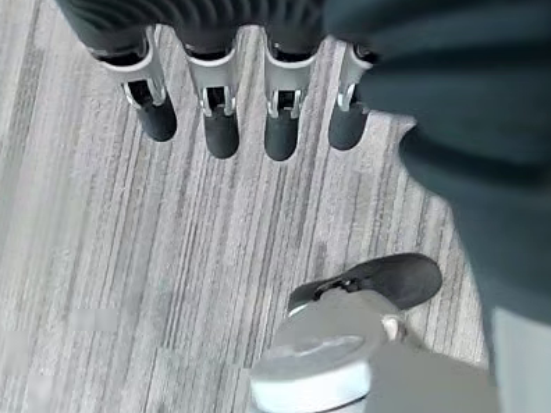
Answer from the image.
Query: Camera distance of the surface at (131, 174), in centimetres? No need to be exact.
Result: 54cm
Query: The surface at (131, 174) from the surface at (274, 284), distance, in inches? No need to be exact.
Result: 9in
